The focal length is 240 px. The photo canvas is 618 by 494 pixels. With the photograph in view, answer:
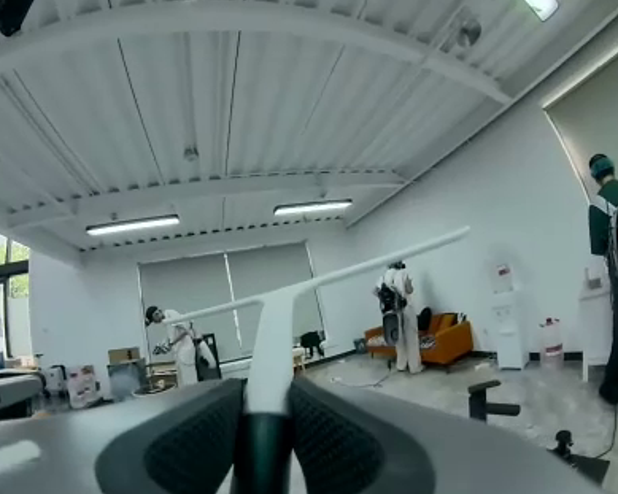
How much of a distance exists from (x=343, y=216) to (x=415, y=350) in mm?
3400

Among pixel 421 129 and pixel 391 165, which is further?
pixel 391 165

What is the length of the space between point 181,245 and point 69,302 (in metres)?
2.673

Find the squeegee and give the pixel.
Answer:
(275, 316)

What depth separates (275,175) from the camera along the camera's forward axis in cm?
309.9

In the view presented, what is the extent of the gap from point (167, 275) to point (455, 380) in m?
5.130

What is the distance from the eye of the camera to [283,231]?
5339 millimetres

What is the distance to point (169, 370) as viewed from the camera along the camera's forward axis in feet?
12.001

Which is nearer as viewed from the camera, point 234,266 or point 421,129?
point 421,129

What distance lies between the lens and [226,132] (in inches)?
82.48

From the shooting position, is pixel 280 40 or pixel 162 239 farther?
pixel 162 239

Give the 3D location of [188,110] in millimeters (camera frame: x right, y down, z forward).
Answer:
(-955, -1160, 1692)

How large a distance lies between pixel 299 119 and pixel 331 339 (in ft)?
14.381

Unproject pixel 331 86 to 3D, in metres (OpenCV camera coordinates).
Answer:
(0.232, -1.394, 1.924)

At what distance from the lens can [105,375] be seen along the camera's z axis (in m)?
3.176

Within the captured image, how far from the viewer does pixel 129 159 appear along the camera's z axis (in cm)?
193.5

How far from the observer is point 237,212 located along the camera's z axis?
4.011 metres

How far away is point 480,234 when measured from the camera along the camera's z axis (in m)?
3.035
